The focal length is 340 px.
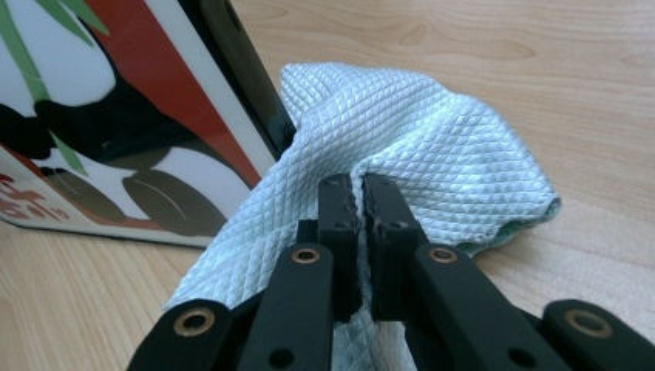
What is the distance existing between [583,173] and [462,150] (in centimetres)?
4.9

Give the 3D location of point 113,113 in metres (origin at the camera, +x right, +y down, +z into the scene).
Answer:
(-0.069, -0.023, 0.108)

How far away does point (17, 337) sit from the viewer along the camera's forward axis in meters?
0.214

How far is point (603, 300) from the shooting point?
3.83 inches

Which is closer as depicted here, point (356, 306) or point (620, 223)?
point (356, 306)

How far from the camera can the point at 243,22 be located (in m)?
0.255

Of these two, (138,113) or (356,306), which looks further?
(138,113)

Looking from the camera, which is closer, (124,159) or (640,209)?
(640,209)

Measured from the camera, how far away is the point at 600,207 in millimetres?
107

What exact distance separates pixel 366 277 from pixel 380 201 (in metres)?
0.020

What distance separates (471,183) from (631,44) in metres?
0.092

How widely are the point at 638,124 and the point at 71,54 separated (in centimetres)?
17.8

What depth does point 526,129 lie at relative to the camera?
0.417 ft

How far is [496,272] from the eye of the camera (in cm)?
10.9

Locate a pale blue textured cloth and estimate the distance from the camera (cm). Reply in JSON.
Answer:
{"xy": [402, 139], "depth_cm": 9.9}

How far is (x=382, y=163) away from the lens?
96mm

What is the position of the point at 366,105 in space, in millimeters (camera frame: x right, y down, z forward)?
(11, -22, 93)

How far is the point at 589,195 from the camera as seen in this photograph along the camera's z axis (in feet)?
0.359
